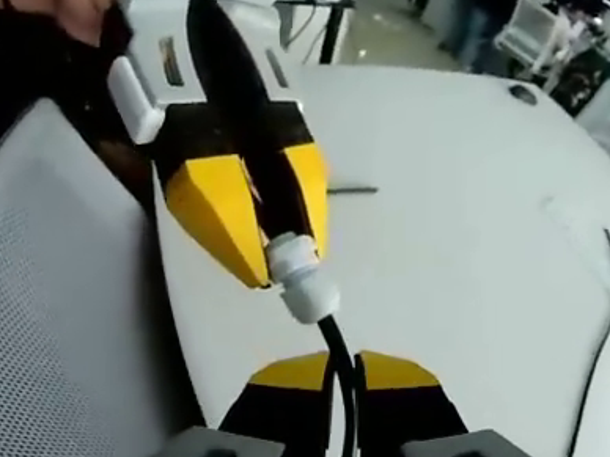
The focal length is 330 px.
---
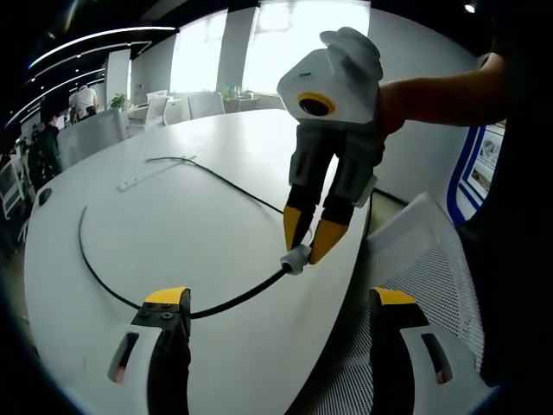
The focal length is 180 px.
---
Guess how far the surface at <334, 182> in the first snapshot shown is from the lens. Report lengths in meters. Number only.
0.42

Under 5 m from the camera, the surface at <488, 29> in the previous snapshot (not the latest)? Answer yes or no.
Yes

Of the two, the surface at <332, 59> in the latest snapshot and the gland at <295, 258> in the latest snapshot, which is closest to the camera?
surface at <332, 59> in the latest snapshot

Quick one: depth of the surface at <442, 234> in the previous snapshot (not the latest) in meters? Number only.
0.39

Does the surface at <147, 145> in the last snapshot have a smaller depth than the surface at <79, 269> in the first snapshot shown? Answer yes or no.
No

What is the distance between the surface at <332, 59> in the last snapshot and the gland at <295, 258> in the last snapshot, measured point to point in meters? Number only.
0.16

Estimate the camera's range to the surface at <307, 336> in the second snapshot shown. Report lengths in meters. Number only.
0.20

